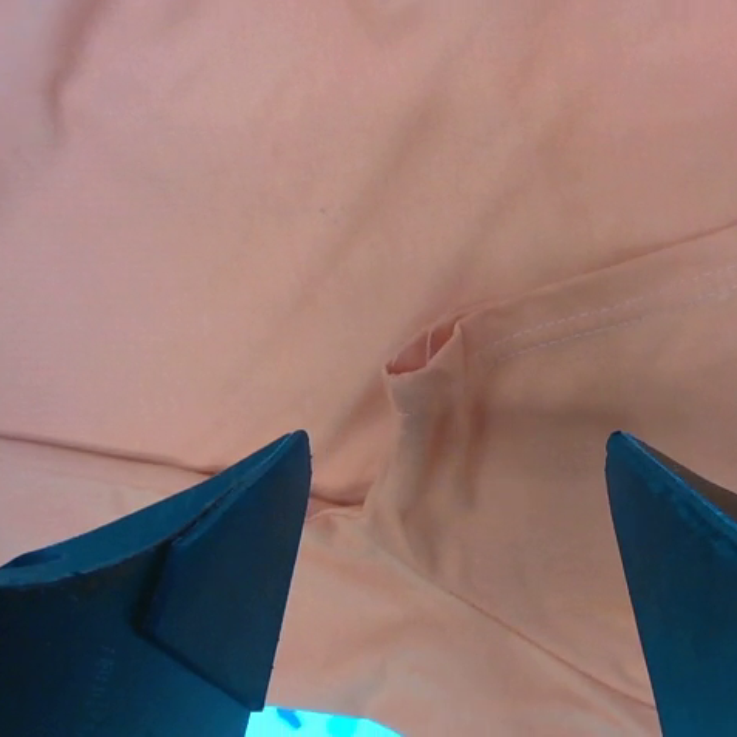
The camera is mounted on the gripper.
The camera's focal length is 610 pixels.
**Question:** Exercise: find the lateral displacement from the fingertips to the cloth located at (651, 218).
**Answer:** right: 6.0 centimetres

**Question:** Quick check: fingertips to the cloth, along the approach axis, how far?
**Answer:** around 7.7 centimetres

